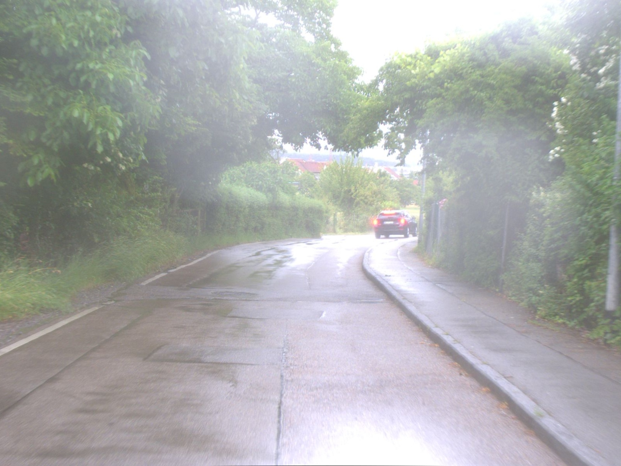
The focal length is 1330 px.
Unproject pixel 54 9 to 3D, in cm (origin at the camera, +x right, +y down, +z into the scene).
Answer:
(-361, -313, 1874)

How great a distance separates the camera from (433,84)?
23.6m

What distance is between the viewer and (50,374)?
12074mm

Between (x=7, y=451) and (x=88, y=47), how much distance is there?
35.2 ft

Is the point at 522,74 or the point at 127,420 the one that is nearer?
the point at 127,420

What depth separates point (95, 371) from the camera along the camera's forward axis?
1230cm

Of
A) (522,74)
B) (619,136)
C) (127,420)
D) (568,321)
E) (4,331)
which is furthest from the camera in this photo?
(522,74)

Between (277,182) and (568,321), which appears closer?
(568,321)

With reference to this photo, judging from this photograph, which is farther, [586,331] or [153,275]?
[153,275]

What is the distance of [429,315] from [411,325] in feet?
1.02

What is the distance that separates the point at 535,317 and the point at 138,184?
9.62 meters

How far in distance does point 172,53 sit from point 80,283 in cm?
369

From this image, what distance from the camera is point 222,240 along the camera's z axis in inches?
1764

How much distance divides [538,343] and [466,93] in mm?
8752

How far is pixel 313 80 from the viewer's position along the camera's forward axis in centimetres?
3768

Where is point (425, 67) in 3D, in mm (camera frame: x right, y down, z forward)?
(2121, -3026, 24524)

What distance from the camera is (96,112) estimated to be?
18.1 meters

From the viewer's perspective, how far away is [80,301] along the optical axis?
18.9 meters

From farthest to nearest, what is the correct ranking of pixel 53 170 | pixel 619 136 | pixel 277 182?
pixel 277 182 > pixel 53 170 > pixel 619 136

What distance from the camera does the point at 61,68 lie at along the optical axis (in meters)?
20.6

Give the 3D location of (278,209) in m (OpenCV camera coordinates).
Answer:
(-1.24, -0.90, 52.20)

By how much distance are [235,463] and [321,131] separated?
111ft

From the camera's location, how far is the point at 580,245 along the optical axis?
18186mm
